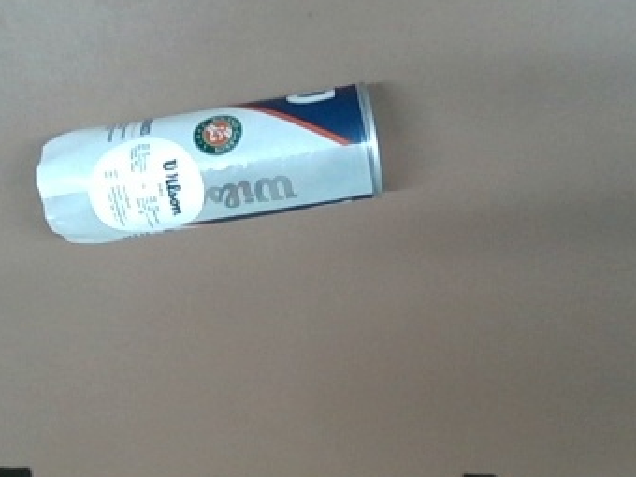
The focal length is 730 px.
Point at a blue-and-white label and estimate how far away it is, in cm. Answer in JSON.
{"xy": [212, 167], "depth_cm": 43.9}
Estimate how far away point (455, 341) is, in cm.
54.4
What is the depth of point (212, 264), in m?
0.53
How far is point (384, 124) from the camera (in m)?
0.50
